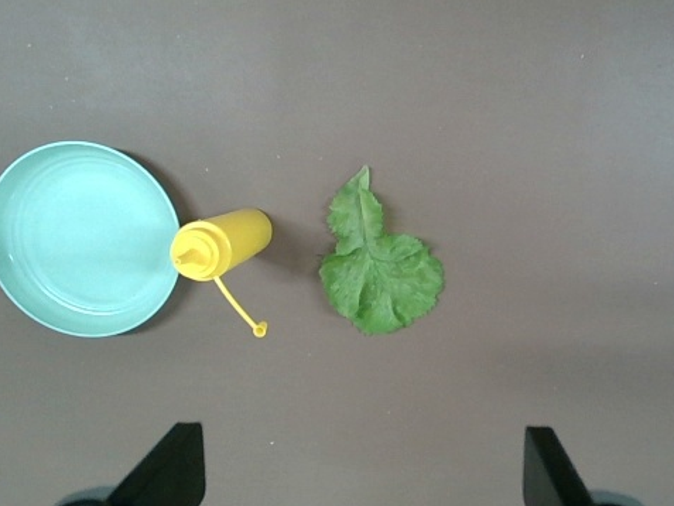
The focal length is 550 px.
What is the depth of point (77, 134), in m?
0.55
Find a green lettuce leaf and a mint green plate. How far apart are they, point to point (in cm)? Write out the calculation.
Green lettuce leaf: at (383, 280), depth ≈ 56.2 cm
Mint green plate: at (79, 219), depth ≈ 55.7 cm
Difference in the image plane ≈ 31.8 cm
Depth difference = 56.2 - 55.7 = 0.5 cm
Total distance = √(difference in the image plane² + depth difference²) = √(31.8² + 0.5²) = 31.8 cm
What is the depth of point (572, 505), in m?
0.11
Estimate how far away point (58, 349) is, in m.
0.59
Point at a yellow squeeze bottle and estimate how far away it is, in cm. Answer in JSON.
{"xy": [208, 248], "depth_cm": 41.4}
